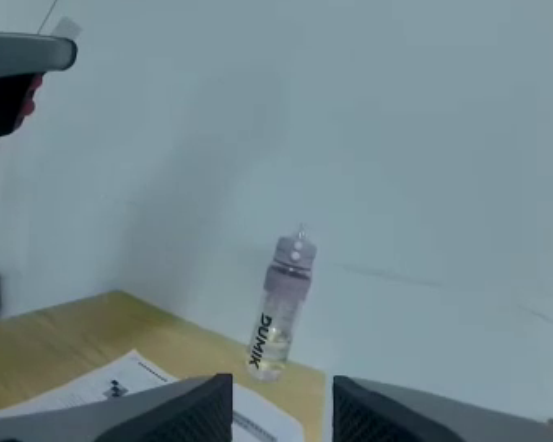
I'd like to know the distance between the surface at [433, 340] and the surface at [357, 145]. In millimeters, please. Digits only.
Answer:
457
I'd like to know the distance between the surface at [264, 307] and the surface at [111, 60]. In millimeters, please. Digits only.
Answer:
926
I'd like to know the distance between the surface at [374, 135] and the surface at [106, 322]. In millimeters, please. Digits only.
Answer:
713
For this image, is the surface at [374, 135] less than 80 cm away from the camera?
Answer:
Yes
